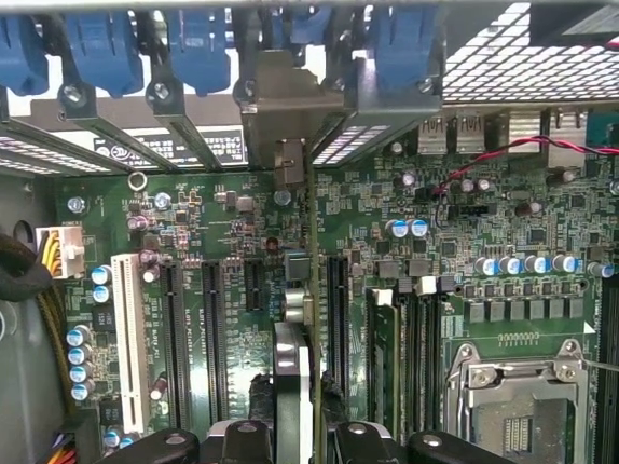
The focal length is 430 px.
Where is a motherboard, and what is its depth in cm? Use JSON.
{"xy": [459, 323], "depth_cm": 21.7}
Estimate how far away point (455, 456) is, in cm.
9.5
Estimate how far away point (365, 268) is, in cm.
21.3
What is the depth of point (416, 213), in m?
0.21
